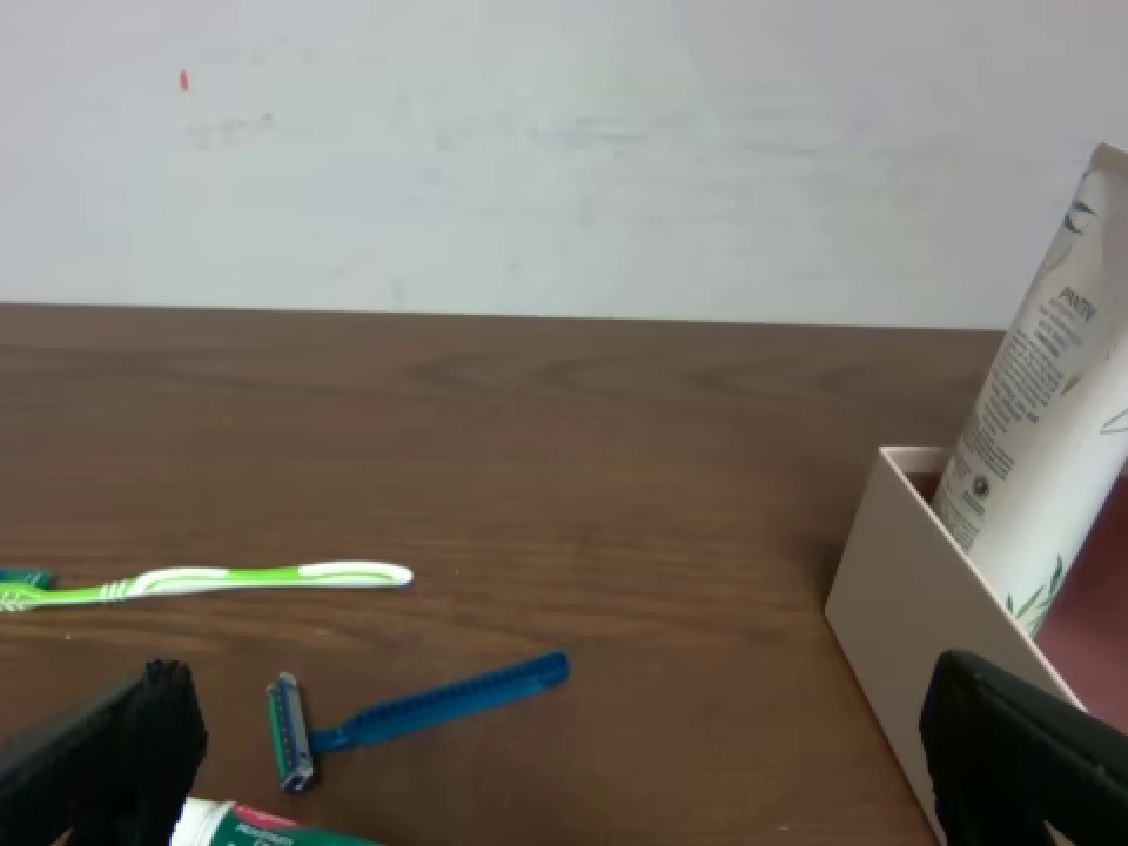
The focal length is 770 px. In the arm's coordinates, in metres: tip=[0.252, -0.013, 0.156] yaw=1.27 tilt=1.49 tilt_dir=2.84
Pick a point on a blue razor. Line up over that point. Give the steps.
Blue razor: at (405, 715)
Spot straight below the gripper: below the image
Error right in the image ≈ -0.040 m
Error up in the image ≈ 0.128 m
Image right, in the arm's axes = (cos(yaw), sin(yaw)) = (cos(1.27), sin(1.27)) = (0.296, 0.955)
Image up, in the arm's axes = (-sin(yaw), cos(yaw)) = (-0.955, 0.296)
Move = error right × image right + error up × image up = -0.040 × (0.296, 0.955) + 0.128 × (-0.955, 0.296) = (-0.134, 0.000) m
New position = tip + move = (0.252, -0.013) + (-0.134, 0.000) = (0.118, -0.013) m
Distance to move = √((-0.134)² + 0.000²) = 0.134 m
Lined up already (within 0.02 m)? 0.134 ≥ 0.02, so no
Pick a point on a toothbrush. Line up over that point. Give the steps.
Toothbrush: at (12, 588)
Spot straight below the gripper: below the image
Error right in the image ≈ -0.220 m
Error up in the image ≈ 0.181 m
Image right, in the arm's axes = (cos(yaw), sin(yaw)) = (cos(1.27), sin(1.27)) = (0.296, 0.955)
Image up, in the arm's axes = (-sin(yaw), cos(yaw)) = (-0.955, 0.296)
Move = error right × image right + error up × image up = -0.220 × (0.296, 0.955) + 0.181 × (-0.955, 0.296) = (-0.238, -0.157) m
New position = tip + move = (0.252, -0.013) + (-0.238, -0.157) = (0.014, -0.170) m
Distance to move = √((-0.238)² + (-0.157)²) = 0.285 m
Lined up already (within 0.02 m)? 0.285 ≥ 0.02, so no
